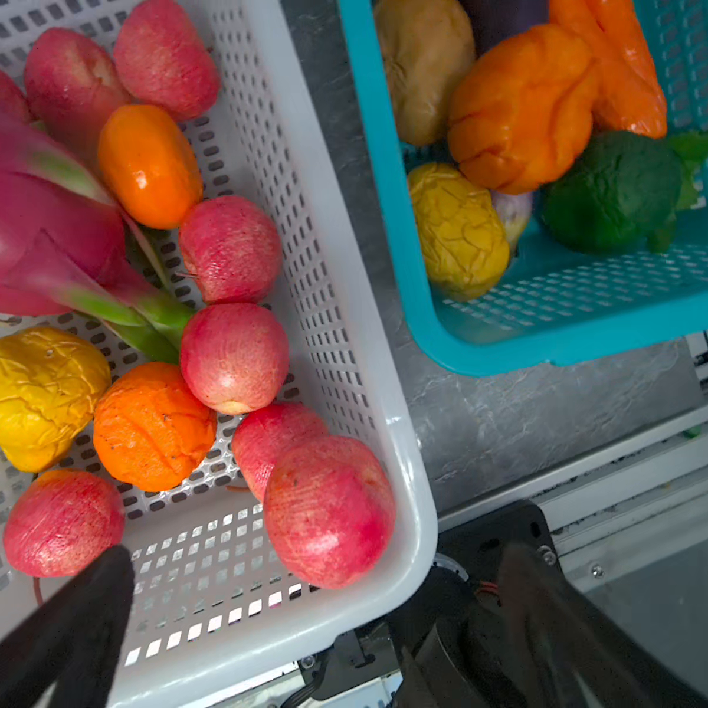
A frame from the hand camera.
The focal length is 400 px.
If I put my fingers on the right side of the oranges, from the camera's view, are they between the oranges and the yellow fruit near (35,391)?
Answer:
no
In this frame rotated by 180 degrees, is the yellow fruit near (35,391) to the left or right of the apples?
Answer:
right
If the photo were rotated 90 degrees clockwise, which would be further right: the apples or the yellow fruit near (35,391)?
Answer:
the yellow fruit
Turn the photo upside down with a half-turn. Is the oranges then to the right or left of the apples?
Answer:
right
